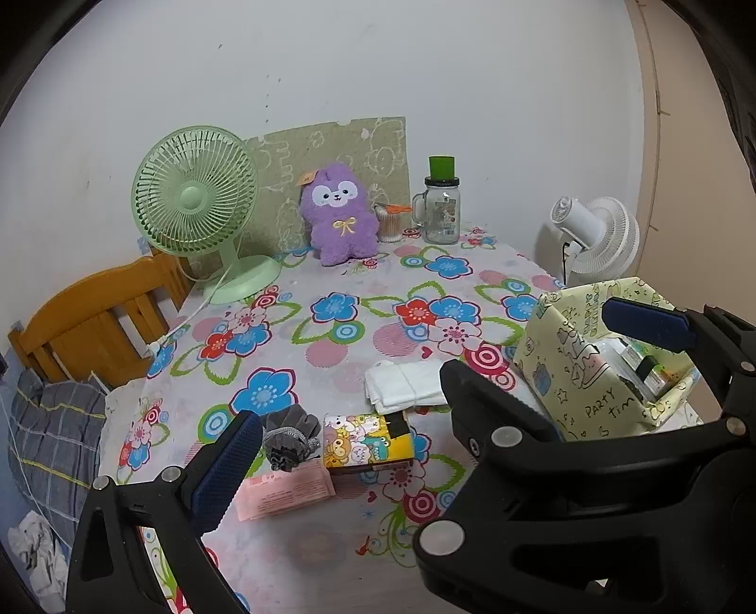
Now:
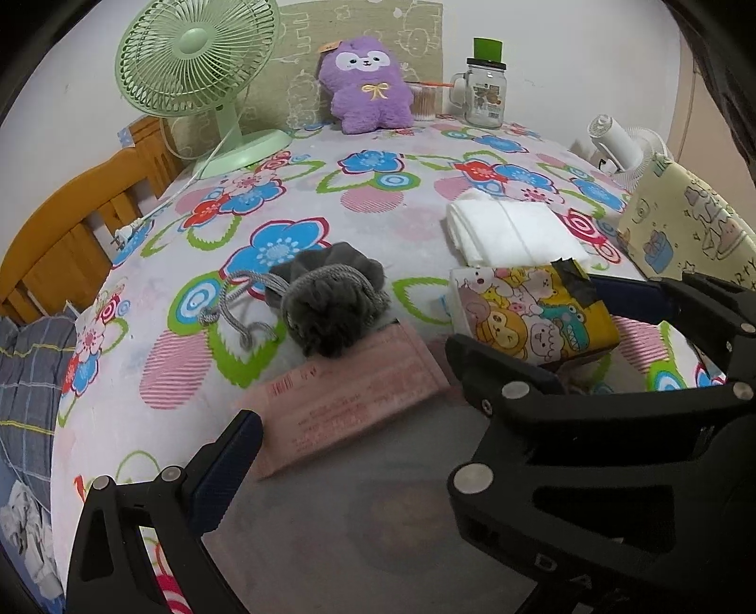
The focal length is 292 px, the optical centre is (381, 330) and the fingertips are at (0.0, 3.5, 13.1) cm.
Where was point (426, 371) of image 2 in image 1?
[324, 485]
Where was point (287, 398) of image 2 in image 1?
[257, 487]
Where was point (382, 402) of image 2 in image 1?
[300, 496]
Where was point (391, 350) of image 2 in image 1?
[310, 472]
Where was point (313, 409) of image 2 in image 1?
[269, 494]
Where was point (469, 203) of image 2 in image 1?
[378, 371]
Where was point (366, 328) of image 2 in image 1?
[302, 458]
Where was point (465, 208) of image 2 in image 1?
[374, 375]
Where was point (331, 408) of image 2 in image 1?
[277, 495]
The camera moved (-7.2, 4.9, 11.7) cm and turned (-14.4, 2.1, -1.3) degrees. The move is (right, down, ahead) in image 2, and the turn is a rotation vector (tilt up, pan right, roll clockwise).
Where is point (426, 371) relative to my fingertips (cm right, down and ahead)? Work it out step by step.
Match in image 1: (324, 485)
Lens distortion: too large to triangulate
Depth by eye ≈ 12.2 cm
Right of the camera = (x − centre x) × depth / focal length = (426 − 381) × 12.2 / 292 = 1.9 cm
Down from the camera = (y − centre y) × depth / focal length = (371 − 330) × 12.2 / 292 = 1.7 cm
Offset = (right, down, depth) − fingertips = (1.9, 1.7, 12.2) − (0.0, 3.5, 13.1) = (1.9, -1.8, -0.9) cm
Between the fingers? no
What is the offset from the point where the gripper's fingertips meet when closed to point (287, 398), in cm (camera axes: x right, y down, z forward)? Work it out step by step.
Match in image 1: (257, 487)
Lens distortion: too large to triangulate
Depth by eye ≈ 11.6 cm
Right of the camera ≈ -3.9 cm
Down from the camera ≈ 2.9 cm
Offset = (right, down, depth) − fingertips = (-3.9, 2.9, 11.6) − (0.0, 3.5, 13.1) = (-3.9, -0.6, -1.5) cm
Between the fingers? maybe
